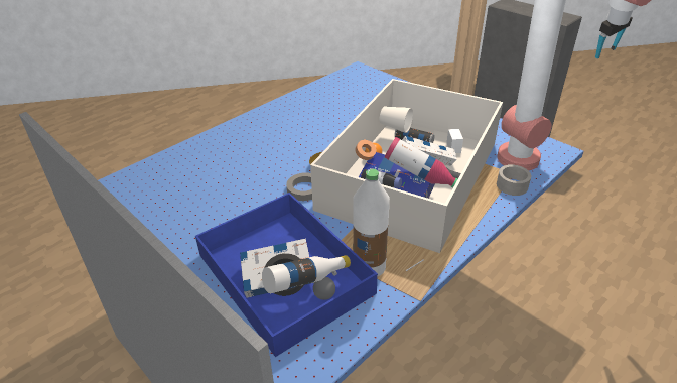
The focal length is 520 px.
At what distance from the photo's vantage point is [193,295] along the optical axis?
0.975m

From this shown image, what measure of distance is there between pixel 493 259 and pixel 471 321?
14.91 inches

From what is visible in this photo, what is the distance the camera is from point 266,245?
146.2cm

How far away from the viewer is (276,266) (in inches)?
46.82

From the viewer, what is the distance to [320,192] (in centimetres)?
151.5

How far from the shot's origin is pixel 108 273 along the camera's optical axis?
1.561 meters

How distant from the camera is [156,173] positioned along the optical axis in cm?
173.7

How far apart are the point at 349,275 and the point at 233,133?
823mm

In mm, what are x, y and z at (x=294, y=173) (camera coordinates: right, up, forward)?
(-146, 59, 1727)

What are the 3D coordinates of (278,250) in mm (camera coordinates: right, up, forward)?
(-157, -154, 1359)

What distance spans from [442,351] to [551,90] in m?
1.303

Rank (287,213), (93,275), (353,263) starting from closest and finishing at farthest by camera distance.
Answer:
1. (353,263)
2. (287,213)
3. (93,275)

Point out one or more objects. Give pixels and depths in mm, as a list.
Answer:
- bottle (371, 222): 1242 mm
- box (454, 140): 1763 mm

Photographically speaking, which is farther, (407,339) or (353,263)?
(407,339)

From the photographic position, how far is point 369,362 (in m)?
2.001

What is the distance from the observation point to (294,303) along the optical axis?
1301mm

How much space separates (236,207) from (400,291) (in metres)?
0.580

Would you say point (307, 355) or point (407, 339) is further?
point (407, 339)
